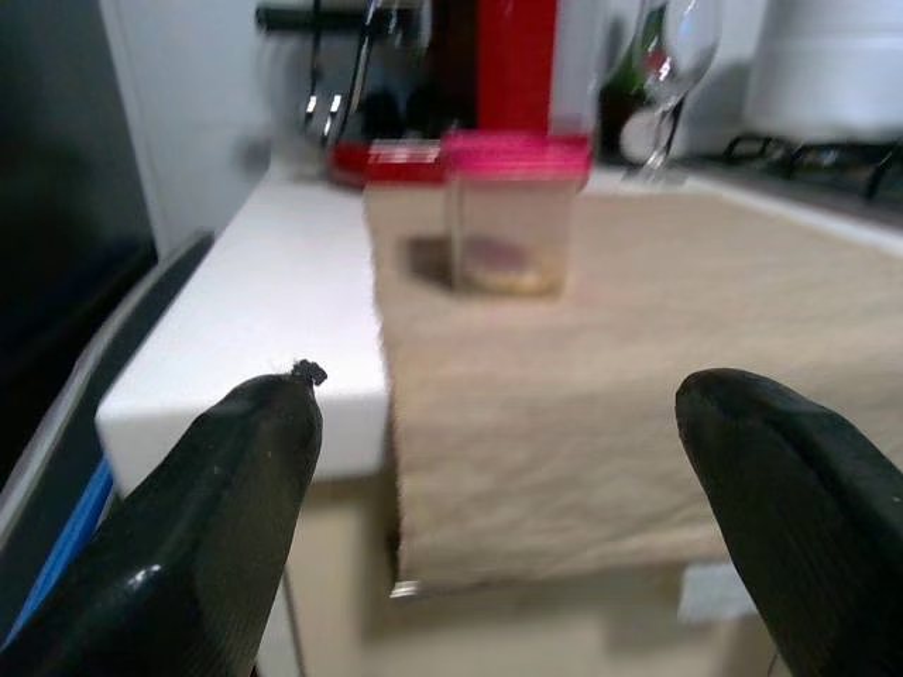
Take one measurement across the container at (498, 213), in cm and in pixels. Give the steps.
True size ≈ 5.6 cm
Edge pixels: (446, 213), (570, 213)
Apparent size = 570 - 446 = 124 px
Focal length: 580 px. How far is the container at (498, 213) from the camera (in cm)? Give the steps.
Depth = focal length × true size / apparent size = 580 × 5.6 / 124 = 26.2 cm
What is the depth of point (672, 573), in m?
0.26
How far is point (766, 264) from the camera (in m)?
0.34
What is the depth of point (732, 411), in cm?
8.4
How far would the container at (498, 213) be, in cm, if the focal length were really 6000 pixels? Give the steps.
Depth = focal length × true size / apparent size = 6000 × 5.6 / 124 = 271.0 cm
